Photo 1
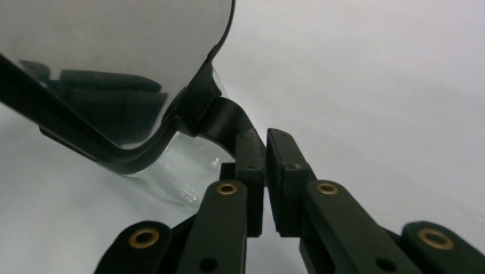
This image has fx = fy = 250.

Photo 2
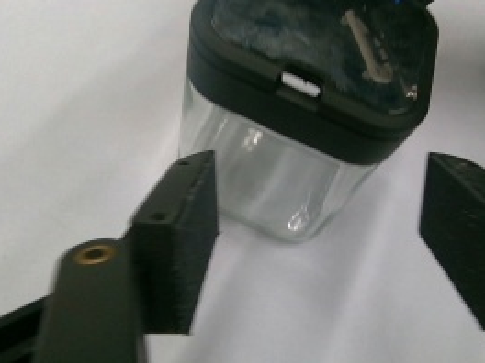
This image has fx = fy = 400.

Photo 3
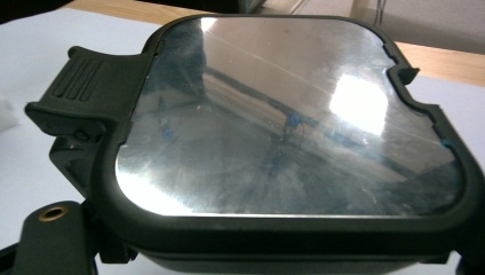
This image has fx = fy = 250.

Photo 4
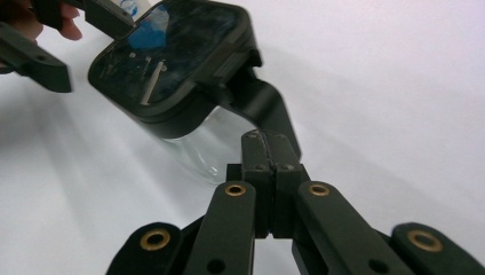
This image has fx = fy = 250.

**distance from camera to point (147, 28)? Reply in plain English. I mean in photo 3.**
The distance between the lens and point (147, 28) is 14.2 inches.

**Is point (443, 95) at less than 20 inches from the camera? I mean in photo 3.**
yep

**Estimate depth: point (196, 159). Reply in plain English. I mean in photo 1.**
In camera coordinates, point (196, 159) has a depth of 7.3 inches.

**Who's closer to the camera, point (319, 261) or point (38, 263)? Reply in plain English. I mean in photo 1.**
Of point (319, 261) and point (38, 263), the one in front from the camera's view is point (319, 261).

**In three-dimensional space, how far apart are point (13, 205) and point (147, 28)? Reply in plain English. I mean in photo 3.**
The segment joining point (13, 205) and point (147, 28) has a length of 10.8 inches.

